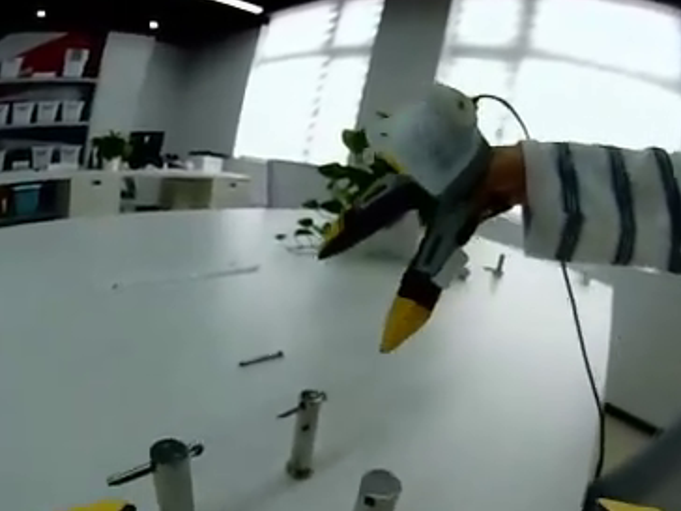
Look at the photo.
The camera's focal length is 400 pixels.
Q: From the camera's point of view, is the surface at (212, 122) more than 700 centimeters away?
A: No.
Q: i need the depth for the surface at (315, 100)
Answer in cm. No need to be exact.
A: The depth is 360 centimeters.
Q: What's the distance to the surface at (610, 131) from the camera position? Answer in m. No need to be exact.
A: The surface at (610, 131) sits about 1.94 meters away.
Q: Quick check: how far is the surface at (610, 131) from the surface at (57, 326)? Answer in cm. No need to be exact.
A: Straight line: 267 centimeters.
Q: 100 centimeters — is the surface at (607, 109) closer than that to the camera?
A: No.
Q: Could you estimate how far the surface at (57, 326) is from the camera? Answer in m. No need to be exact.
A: Estimated at 0.35 meters.
